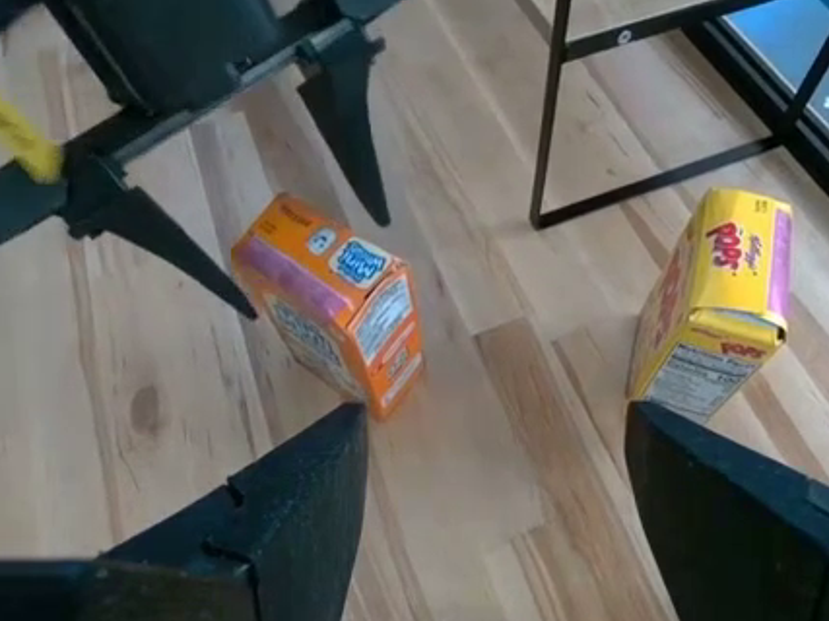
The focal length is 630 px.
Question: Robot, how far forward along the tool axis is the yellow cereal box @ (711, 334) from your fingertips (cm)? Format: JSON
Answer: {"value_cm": 14.9}

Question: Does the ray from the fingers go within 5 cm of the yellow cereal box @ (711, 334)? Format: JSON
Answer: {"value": false}

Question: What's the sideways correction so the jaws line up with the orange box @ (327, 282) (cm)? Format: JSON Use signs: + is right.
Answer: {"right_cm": -6.1}

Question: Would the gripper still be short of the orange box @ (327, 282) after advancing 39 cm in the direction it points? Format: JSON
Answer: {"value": false}

